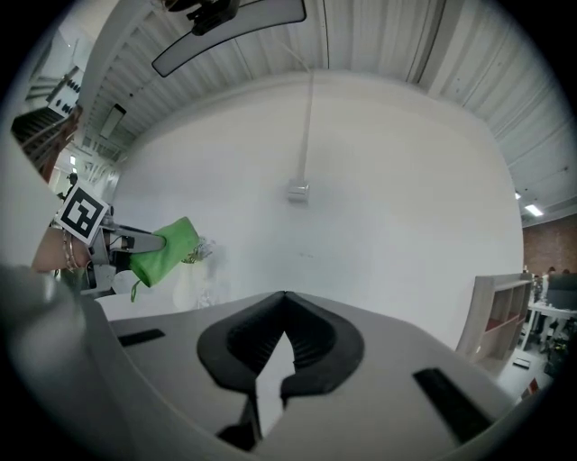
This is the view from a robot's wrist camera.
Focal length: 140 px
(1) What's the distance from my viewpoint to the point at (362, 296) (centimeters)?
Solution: About 45.7 centimeters.
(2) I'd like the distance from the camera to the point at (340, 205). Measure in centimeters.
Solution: It's roughly 54.2 centimeters from the lens.
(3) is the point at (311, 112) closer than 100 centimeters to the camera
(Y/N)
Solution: Y.
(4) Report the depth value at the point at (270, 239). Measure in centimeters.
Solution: That's 57.8 centimeters.
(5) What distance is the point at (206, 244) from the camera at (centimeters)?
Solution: Depth: 52.1 centimeters.
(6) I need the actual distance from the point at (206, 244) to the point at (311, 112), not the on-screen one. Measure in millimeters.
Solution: ~902 millimeters
